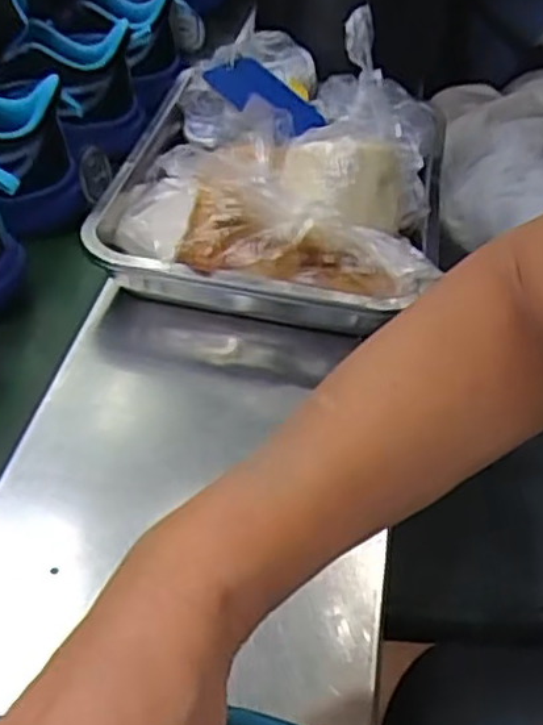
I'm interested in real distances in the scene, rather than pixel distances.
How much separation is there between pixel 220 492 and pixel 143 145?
1.845 feet

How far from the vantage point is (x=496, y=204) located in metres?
0.958

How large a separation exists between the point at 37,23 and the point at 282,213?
0.352 metres

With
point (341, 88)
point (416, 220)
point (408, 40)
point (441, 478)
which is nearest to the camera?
point (441, 478)

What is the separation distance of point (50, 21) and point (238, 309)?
14.94 inches

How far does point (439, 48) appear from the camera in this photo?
1132 mm

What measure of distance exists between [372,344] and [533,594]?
2.982 feet

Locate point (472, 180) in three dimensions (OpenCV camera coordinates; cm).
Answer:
(24.2, -21.7, 97.6)

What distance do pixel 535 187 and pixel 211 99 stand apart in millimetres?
438

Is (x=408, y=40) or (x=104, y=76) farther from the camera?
(x=408, y=40)

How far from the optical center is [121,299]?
24.95 inches

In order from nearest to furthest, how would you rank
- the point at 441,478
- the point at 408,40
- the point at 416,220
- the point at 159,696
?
the point at 159,696 → the point at 441,478 → the point at 416,220 → the point at 408,40

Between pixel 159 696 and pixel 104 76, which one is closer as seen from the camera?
pixel 159 696

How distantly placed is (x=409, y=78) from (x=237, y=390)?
709 mm

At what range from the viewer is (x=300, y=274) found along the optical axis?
0.581m

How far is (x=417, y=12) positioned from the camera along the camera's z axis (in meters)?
1.002

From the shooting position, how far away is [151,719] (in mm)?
207

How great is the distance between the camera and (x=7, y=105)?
27.35 inches

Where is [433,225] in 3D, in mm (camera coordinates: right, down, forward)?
(131, -110, 655)

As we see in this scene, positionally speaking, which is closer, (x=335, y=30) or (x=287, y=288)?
(x=287, y=288)

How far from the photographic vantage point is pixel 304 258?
22.71 inches

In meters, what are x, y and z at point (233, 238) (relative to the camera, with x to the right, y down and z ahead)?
(-0.026, -0.086, 0.581)

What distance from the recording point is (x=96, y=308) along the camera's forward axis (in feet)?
2.066
